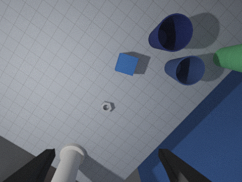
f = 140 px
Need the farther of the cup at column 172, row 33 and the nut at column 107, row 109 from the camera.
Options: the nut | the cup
the nut
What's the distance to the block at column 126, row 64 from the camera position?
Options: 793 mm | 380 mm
380 mm
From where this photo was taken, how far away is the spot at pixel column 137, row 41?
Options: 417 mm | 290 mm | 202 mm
417 mm
